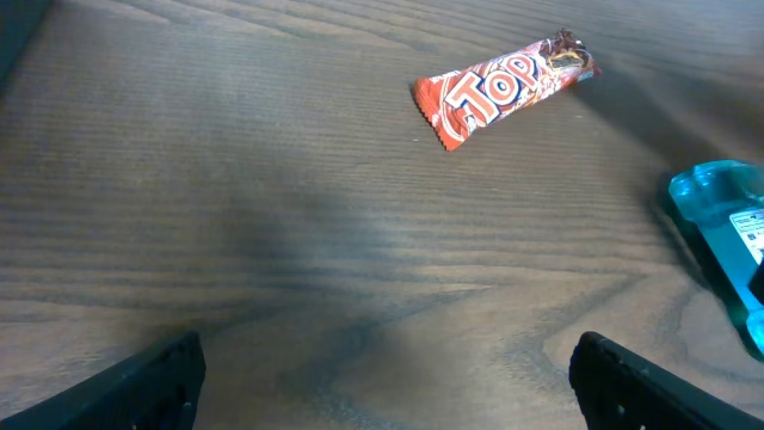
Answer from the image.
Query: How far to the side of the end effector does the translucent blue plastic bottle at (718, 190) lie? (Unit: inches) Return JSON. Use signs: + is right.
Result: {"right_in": 8.7}
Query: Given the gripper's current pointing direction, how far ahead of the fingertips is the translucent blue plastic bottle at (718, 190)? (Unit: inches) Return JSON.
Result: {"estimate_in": 6.5}
